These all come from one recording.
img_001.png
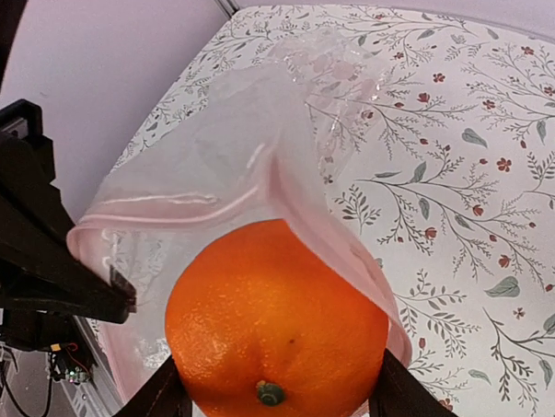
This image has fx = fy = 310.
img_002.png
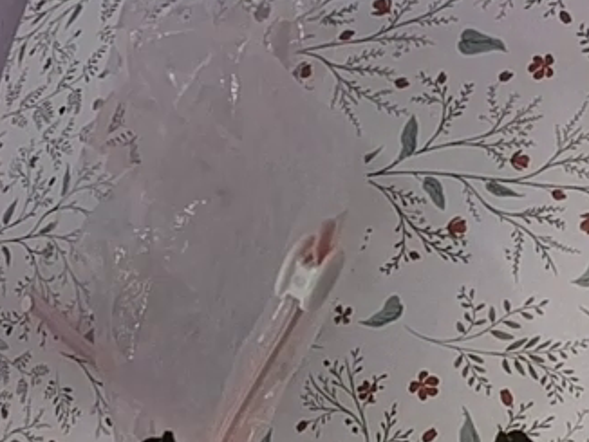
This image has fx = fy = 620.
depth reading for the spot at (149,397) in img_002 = 438 millimeters
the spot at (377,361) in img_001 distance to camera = 76 millimeters
